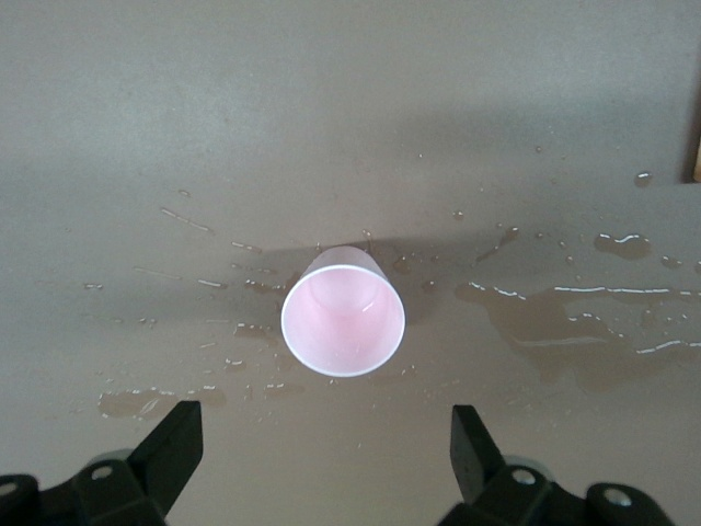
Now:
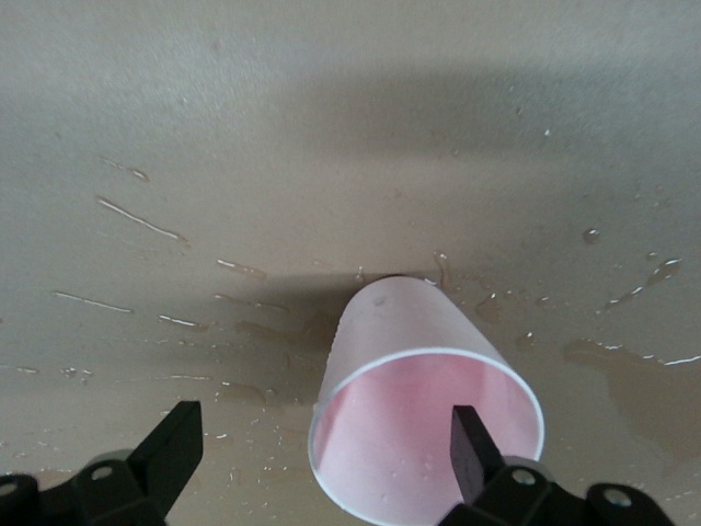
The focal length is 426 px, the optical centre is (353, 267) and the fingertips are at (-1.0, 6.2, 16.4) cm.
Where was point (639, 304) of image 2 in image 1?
[498, 258]
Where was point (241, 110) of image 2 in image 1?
[242, 153]
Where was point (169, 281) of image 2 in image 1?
[203, 257]
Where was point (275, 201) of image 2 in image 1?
[264, 204]
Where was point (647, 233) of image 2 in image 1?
[494, 212]
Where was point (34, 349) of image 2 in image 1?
[121, 305]
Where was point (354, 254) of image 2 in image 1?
[314, 234]
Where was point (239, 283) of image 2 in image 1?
[245, 256]
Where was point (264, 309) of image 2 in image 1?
[261, 272]
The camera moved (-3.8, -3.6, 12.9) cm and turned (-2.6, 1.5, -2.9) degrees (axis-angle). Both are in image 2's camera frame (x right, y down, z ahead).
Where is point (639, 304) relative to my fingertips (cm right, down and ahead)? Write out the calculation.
Same point in image 1: (498, 258)
Lens distortion: small
Without the rotation = (498, 258) rotated by (2.6, -1.5, 2.9) degrees = (487, 246)
Parallax in x = 487 - 639 = -152 px
Pixels from centre = 487 - 353 = 134 px
Depth = (focal length * move right - pixels from centre * move ahead) / parallax = (426 * (-3.8) - 134 * 12.9) / (-152) = (-1618.8 - 1728.6) / (-152) = -3347.4 / (-152) = 22.0 cm
Right of the camera = (x - centre x) * depth / focal length = (639 - 353) * 22.0 / 426 = 14.8 cm
Down from the camera = (y - centre y) * depth / focal length = (304 - 267) * 22.0 / 426 = 1.9 cm
From the fingertips = (right, down, depth) - fingertips = (14.8, 1.9, 22.0) - (-1.0, 6.2, 16.4) = (15.8, -4.3, 5.6) cm
Is that point where the fingertips would close? no
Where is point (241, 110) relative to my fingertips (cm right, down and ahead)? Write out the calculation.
Same point in image 1: (242, 153)
Lens distortion: small, but the parallax is too slight for a reliable depth
Depth ~ 17.7 cm
Right of the camera = (x - centre x) * depth / focal length = (241 - 353) * 17.7 / 426 = -4.7 cm
Down from the camera = (y - centre y) * depth / focal length = (110 - 267) * 17.7 / 426 = -6.5 cm
From the fingertips = (right, down, depth) - fingertips = (-4.7, -6.5, 17.7) - (-1.0, 6.2, 16.4) = (-3.7, -12.7, 1.3) cm
Is that point where the fingertips would close? no
